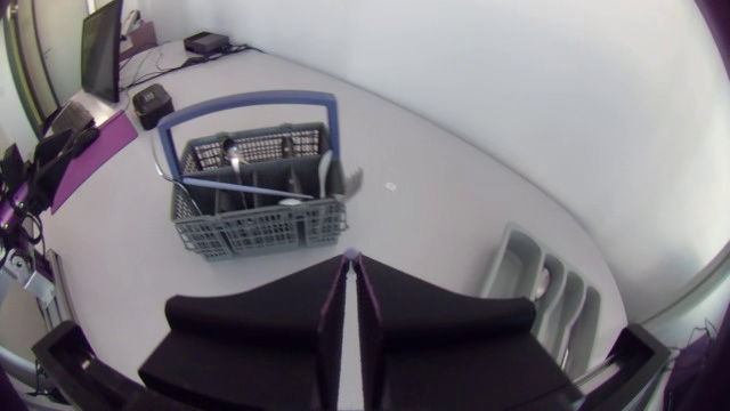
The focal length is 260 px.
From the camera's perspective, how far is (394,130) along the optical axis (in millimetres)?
590

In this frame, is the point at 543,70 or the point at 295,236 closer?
the point at 295,236

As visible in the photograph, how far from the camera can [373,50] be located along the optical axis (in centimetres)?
61.3

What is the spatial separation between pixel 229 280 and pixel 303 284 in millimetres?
332

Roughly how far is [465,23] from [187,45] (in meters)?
1.070

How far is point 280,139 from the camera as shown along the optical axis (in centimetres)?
39.7

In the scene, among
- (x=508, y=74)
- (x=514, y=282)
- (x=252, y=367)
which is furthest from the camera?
(x=508, y=74)

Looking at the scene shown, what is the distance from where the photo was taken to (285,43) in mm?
761

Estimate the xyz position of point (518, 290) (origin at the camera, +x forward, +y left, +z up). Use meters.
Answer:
(0.351, -0.276, -0.165)

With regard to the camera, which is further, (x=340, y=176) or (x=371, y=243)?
(x=371, y=243)

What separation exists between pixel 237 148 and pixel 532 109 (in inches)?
23.36

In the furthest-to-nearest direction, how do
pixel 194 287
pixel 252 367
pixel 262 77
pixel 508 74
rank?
pixel 262 77 → pixel 508 74 → pixel 194 287 → pixel 252 367

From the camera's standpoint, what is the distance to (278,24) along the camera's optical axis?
719 mm

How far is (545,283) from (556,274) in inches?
1.02

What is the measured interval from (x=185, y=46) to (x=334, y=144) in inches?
42.11

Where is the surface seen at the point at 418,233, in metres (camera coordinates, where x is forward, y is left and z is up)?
(0.420, -0.106, -0.068)

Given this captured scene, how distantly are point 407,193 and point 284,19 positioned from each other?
0.693m

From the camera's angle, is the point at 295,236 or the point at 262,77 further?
the point at 262,77

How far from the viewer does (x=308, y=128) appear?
0.382 meters

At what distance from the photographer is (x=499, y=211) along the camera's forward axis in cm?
47.4

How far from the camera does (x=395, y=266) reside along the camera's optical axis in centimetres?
37.8

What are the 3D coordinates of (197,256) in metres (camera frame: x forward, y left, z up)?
(0.341, 0.242, -0.099)

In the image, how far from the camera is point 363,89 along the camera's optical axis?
2.298 ft
